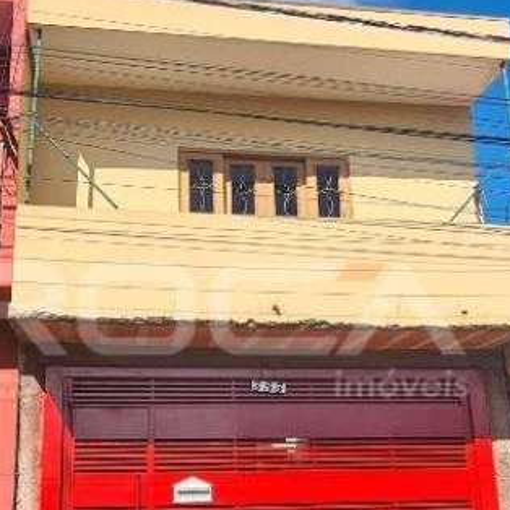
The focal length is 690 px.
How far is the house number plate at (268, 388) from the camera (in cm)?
735.0
